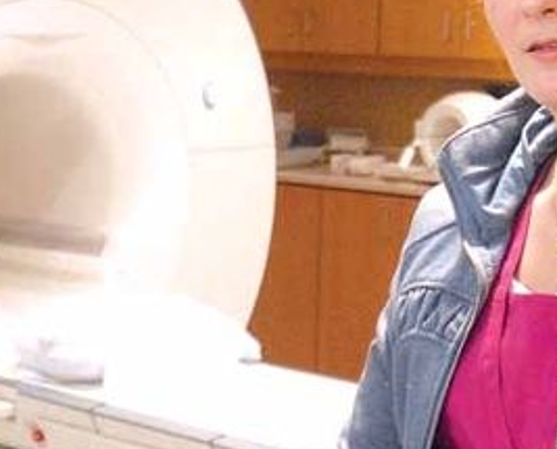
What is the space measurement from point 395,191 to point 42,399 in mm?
2267

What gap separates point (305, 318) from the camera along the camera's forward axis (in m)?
5.46

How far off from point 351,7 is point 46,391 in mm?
2699

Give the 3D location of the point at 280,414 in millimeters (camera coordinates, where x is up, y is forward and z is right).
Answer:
(-334, 2887, 4)

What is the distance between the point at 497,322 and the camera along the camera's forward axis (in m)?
1.21

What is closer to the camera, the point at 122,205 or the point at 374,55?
the point at 122,205

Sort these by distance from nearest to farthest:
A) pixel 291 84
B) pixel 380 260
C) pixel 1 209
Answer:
1. pixel 1 209
2. pixel 380 260
3. pixel 291 84

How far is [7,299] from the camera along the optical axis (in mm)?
3691

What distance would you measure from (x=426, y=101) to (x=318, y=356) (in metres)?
1.02

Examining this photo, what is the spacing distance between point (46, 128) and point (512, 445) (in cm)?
269

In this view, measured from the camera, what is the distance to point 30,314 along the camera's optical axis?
3558mm

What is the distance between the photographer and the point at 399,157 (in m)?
5.71

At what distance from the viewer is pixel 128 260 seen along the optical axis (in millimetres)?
3616

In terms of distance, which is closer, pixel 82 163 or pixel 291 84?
pixel 82 163

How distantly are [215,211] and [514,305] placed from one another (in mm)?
2527

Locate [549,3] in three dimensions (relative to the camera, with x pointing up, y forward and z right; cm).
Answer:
(15, 116, 19)

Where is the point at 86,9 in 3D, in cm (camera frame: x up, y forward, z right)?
(45, 347, -40)

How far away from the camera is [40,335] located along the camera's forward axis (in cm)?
328

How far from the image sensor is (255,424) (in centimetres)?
280

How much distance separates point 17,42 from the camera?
11.1ft

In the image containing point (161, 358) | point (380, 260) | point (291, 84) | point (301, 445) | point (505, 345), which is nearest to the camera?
point (505, 345)

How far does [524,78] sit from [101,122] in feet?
8.22
